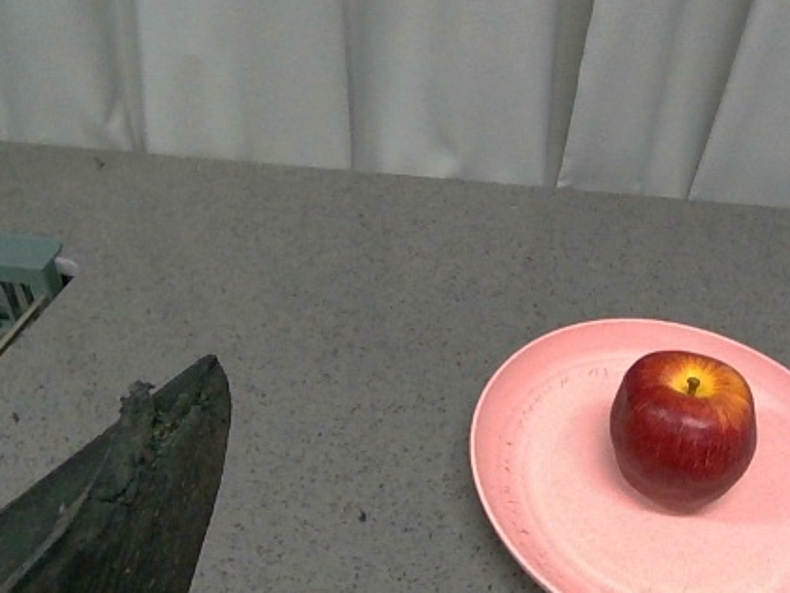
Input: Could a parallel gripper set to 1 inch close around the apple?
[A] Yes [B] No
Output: B
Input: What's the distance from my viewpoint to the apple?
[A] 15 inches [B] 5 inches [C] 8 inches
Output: A
